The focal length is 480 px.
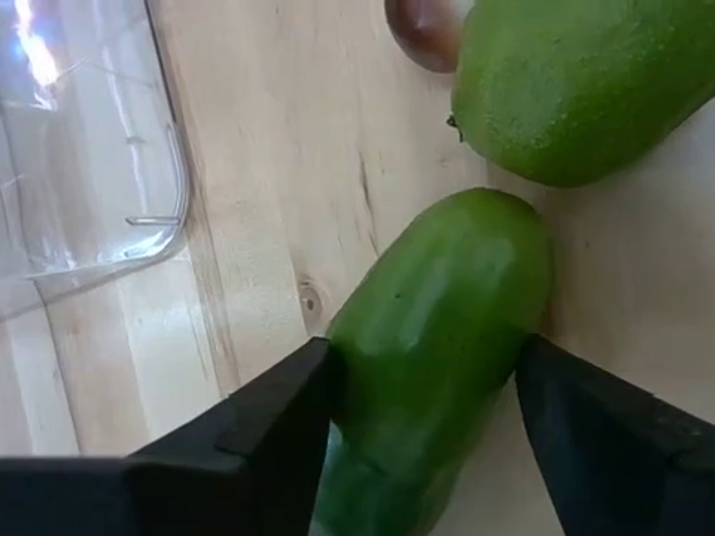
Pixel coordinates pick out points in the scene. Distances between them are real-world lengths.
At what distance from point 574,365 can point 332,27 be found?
0.114m

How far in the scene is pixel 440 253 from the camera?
9.7 cm

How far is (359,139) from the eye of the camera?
14.1cm

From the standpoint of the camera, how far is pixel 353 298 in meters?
0.109

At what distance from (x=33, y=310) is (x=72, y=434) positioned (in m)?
0.060

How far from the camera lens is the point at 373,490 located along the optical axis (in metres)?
0.101

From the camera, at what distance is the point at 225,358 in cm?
17.3

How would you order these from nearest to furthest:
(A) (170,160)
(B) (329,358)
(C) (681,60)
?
(C) (681,60) → (B) (329,358) → (A) (170,160)

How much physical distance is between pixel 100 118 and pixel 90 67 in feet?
0.067

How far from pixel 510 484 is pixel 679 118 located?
98 millimetres

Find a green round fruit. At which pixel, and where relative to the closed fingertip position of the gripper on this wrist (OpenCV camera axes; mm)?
(595,75), offset (22, -51, -34)

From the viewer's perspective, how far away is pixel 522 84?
0.082m

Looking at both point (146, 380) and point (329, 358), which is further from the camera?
point (146, 380)

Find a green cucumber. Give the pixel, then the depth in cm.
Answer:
(440, 328), 9.6 cm

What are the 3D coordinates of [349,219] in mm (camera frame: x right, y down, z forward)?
(-2, -14, 145)

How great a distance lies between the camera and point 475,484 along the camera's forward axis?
0.433 ft

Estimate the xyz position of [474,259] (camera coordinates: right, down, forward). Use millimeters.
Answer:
(23, -2, 95)

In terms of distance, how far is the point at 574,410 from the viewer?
7.6 centimetres

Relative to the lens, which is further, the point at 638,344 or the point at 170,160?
the point at 170,160
